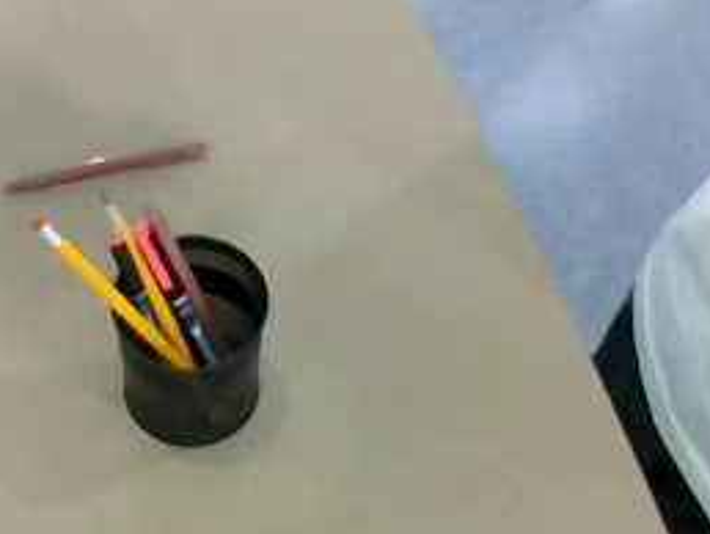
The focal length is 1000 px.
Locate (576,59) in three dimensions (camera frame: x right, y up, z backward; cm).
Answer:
(50.8, 47.8, -222.3)

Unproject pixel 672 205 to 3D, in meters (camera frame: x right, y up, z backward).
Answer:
(0.663, 0.140, -2.021)

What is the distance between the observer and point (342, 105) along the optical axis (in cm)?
73.6

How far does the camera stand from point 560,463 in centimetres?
59.5

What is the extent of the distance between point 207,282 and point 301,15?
31.6cm

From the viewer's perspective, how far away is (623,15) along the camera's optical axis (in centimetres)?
233.9

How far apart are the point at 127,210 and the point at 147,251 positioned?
15.5cm

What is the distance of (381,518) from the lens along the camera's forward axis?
561 mm

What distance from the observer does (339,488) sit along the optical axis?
0.568 meters

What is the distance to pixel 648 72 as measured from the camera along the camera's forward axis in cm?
224.0

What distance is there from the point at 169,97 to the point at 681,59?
185.4 cm

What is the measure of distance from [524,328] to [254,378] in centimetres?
19.5

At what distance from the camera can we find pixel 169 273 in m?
0.526

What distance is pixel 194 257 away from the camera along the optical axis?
54.1 cm

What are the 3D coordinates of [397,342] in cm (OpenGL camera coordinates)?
(2.7, -4.7, -62.8)

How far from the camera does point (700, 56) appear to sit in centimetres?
230.2

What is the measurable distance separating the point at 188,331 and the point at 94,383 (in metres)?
0.089

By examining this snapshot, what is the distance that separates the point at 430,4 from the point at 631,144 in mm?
559
